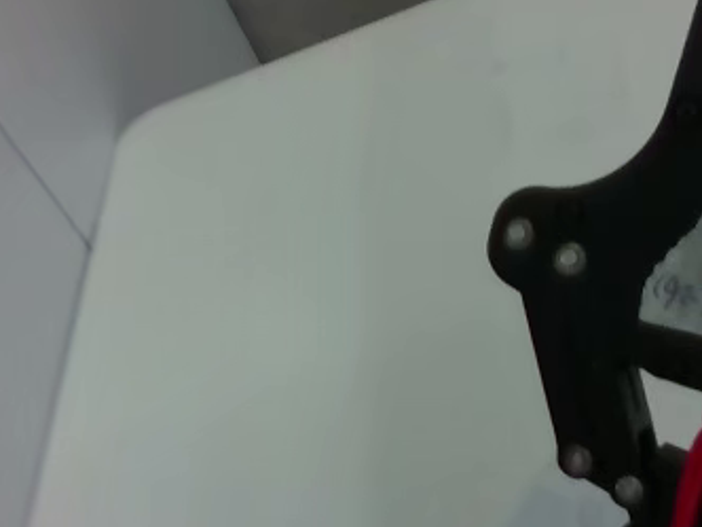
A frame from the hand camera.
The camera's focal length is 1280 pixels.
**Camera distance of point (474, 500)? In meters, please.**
0.471 m

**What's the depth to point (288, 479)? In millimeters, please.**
517 mm

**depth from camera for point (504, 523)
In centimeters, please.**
45.9 cm

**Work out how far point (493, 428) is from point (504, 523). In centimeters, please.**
4.4 cm

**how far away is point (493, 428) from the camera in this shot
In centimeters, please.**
49.1 cm

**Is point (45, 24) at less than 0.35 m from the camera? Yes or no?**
no

